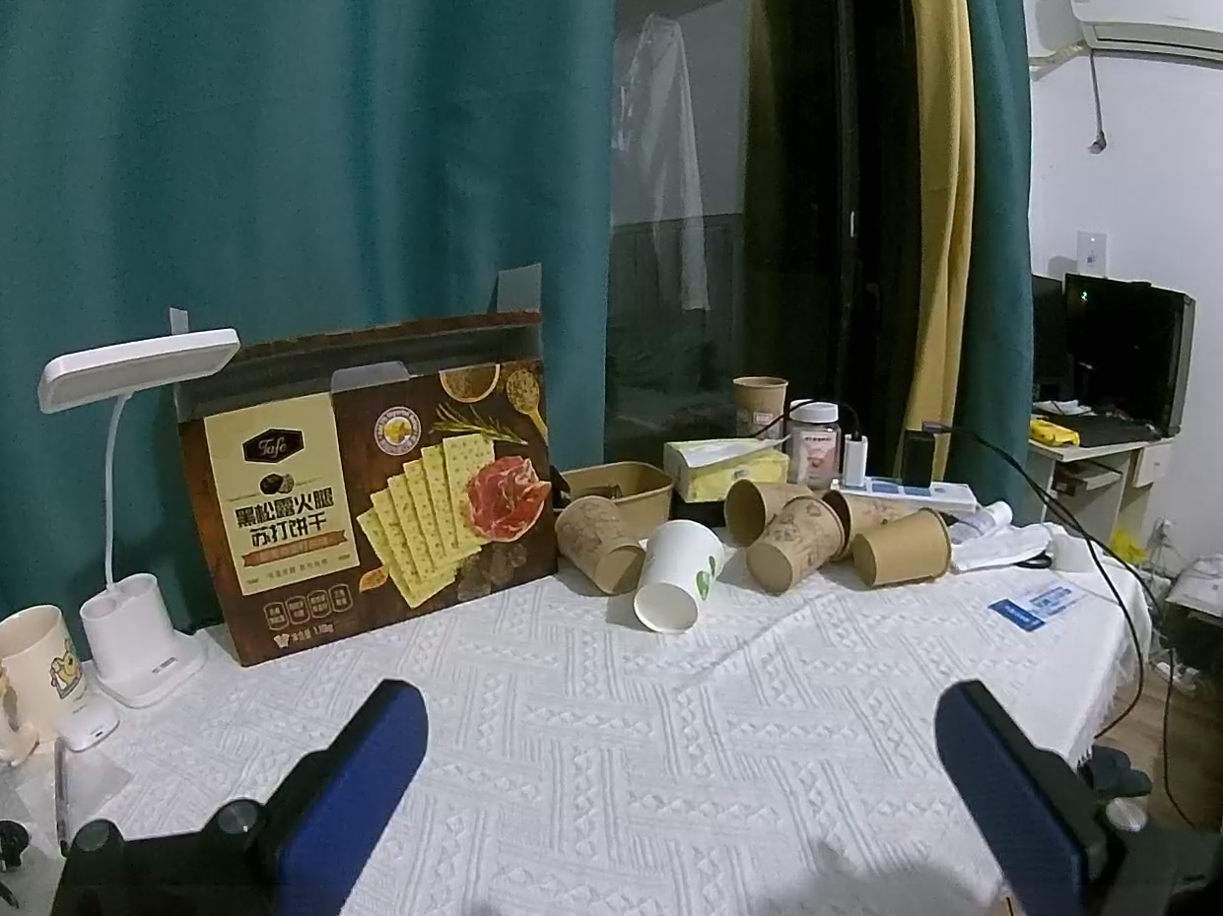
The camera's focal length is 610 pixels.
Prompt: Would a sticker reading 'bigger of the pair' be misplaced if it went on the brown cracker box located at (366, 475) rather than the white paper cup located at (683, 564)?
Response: no

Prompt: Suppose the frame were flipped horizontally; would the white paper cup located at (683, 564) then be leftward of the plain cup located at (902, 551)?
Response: no

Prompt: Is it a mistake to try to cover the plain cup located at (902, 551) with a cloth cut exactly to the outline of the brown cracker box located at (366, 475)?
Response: no

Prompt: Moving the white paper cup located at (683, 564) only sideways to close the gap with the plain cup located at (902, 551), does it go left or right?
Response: right

